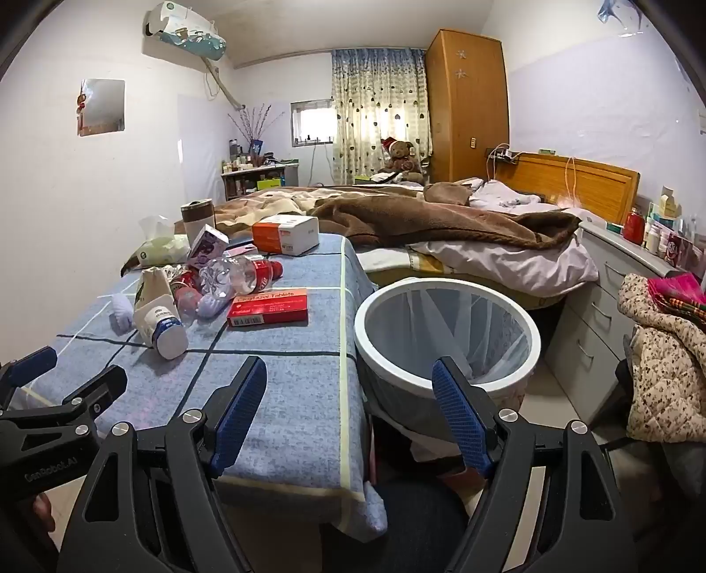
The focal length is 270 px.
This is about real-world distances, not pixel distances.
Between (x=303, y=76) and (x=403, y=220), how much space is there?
2.612 metres

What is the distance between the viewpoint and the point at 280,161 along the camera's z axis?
2426 mm

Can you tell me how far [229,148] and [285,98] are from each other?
822 millimetres

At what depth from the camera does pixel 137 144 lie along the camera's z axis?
121.1 cm

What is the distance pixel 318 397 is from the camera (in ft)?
0.770

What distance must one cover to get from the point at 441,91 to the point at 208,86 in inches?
85.15

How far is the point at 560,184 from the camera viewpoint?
1.058 metres

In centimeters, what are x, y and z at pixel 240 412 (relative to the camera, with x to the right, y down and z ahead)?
(-3.7, 4.3, 8.6)

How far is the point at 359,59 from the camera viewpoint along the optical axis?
205.8cm

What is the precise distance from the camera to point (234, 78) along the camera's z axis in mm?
2181

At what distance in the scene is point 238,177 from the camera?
2498 mm

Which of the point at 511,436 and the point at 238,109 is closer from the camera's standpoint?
the point at 511,436

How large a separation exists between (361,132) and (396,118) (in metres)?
0.404

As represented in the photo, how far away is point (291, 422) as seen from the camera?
20.9 centimetres

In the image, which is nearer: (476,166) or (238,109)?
(476,166)

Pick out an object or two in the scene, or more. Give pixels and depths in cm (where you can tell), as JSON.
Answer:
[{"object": "floral jacket", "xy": [662, 366]}, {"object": "white-rimmed bin", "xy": [446, 335], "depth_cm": 43.8}]

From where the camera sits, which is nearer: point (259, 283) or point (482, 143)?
point (259, 283)

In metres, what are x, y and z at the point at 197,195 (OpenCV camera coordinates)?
(-1.305, -0.863, 2.048)
